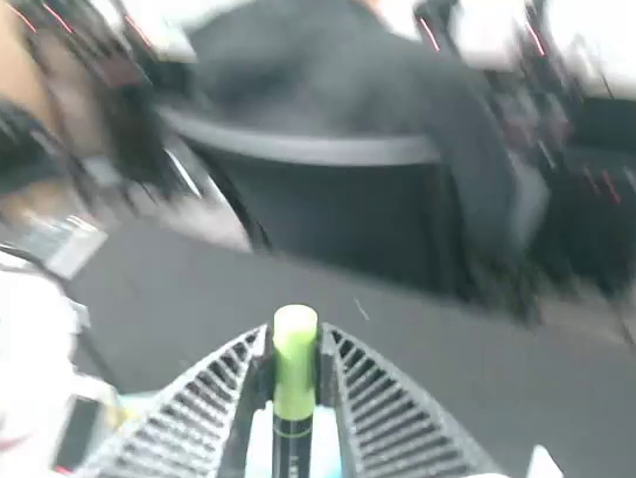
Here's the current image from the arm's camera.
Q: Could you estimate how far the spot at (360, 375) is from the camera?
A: Approximately 0.110 m.
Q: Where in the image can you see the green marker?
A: (294, 373)
